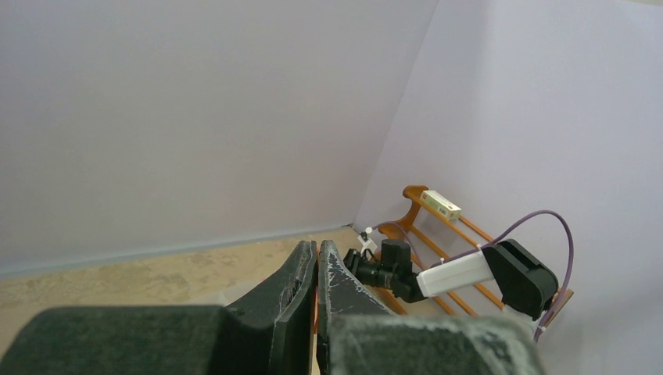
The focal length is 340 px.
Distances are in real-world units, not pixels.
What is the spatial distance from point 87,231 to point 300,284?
3.001 feet

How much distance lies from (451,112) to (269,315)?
1.063 metres

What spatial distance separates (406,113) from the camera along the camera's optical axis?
116.6 cm

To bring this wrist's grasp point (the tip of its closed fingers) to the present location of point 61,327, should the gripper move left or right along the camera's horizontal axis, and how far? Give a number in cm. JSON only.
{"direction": "left", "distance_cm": 1.9}

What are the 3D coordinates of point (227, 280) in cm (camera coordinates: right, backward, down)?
(-29.2, -89.9, 24.0)

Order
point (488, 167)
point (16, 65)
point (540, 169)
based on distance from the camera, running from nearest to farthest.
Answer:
point (16, 65), point (540, 169), point (488, 167)

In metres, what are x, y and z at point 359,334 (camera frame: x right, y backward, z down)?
(0.002, -0.032, 0.014)

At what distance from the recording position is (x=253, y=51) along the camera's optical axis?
0.795m

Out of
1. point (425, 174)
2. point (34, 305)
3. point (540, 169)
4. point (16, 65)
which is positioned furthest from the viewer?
point (425, 174)

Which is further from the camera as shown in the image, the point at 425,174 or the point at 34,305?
the point at 425,174

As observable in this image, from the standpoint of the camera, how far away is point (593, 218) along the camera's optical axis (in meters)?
0.770

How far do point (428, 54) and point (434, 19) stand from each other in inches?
4.18

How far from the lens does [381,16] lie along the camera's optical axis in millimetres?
947

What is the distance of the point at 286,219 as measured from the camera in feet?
3.778

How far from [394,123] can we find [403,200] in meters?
0.279

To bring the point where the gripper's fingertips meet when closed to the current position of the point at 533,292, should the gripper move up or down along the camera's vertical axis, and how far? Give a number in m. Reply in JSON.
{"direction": "down", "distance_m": 0.144}

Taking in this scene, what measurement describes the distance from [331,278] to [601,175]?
0.892m

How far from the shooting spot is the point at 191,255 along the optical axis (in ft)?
3.071

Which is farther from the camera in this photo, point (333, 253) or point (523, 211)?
point (523, 211)

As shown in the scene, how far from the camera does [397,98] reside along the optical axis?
1162 mm

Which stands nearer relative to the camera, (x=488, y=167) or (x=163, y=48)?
(x=163, y=48)

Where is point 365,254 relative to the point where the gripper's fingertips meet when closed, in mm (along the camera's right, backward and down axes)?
(83, -722, 139)

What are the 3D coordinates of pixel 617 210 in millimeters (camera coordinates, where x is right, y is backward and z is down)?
(622, -735, 44)

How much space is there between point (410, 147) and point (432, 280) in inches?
22.46

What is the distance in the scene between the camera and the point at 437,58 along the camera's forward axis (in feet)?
3.476

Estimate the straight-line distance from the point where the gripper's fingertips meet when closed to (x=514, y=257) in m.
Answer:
0.560

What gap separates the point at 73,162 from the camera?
2.304ft
